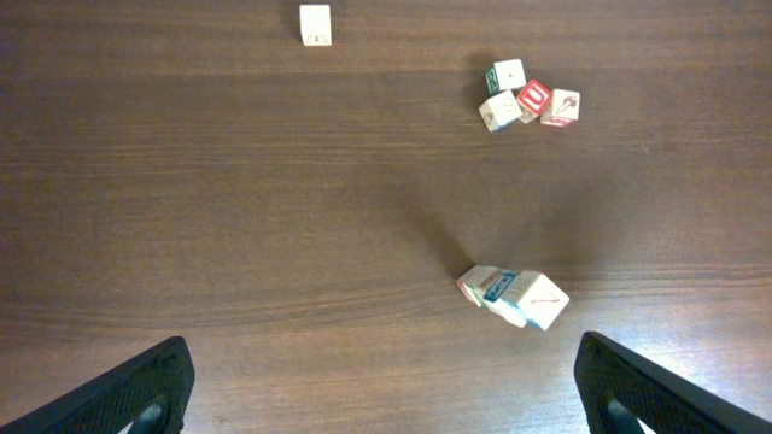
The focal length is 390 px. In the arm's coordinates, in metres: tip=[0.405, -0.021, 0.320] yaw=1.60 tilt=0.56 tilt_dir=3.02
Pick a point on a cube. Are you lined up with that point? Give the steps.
Cube: pixel (504, 77)
Where the gripper would land: (356, 277)
Error right in the image ≈ 0.155 m
Error up in the image ≈ 0.216 m
Image right, in the arm's axes = (cos(yaw), sin(yaw)) = (cos(1.60), sin(1.60)) = (-0.029, 1.000)
Image up, in the arm's axes = (-sin(yaw), cos(yaw)) = (-1.000, -0.029)
Move = error right * image right + error up * image up = 0.155 * (-0.029, 1.000) + 0.216 * (-1.000, -0.029) = (-0.220, 0.149) m
Goal = tip + move = (0.405, -0.021) + (-0.220, 0.149) = (0.185, 0.128) m
Distance to move = sqrt((-0.220)^2 + 0.149^2) = 0.266 m
Lined up (within 0.02 m)? 0.266 >= 0.02, so no
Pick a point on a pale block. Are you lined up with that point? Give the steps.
Pale block: pixel (311, 35)
Where the gripper would land: (356, 277)
Error right in the image ≈ -0.052 m
Error up in the image ≈ 0.253 m
Image right, in the arm's axes = (cos(yaw), sin(yaw)) = (cos(1.60), sin(1.60)) = (-0.029, 1.000)
Image up, in the arm's axes = (-sin(yaw), cos(yaw)) = (-1.000, -0.029)
Move = error right * image right + error up * image up = -0.052 * (-0.029, 1.000) + 0.253 * (-1.000, -0.029) = (-0.251, -0.059) m
Goal = tip + move = (0.405, -0.021) + (-0.251, -0.059) = (0.154, -0.080) m
Distance to move = sqrt((-0.251)^2 + (-0.059)^2) = 0.258 m
Lined up (within 0.02 m)? 0.258 >= 0.02, so no
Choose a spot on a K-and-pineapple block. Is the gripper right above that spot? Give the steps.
K-and-pineapple block: pixel (499, 109)
Where the gripper would land: (356, 277)
Error right in the image ≈ 0.149 m
Error up in the image ≈ 0.181 m
Image right, in the arm's axes = (cos(yaw), sin(yaw)) = (cos(1.60), sin(1.60)) = (-0.029, 1.000)
Image up, in the arm's axes = (-sin(yaw), cos(yaw)) = (-1.000, -0.029)
Move = error right * image right + error up * image up = 0.149 * (-0.029, 1.000) + 0.181 * (-1.000, -0.029) = (-0.185, 0.144) m
Goal = tip + move = (0.405, -0.021) + (-0.185, 0.144) = (0.220, 0.123) m
Distance to move = sqrt((-0.185)^2 + 0.144^2) = 0.234 m
Lined up (within 0.02 m)? 0.234 >= 0.02, so no
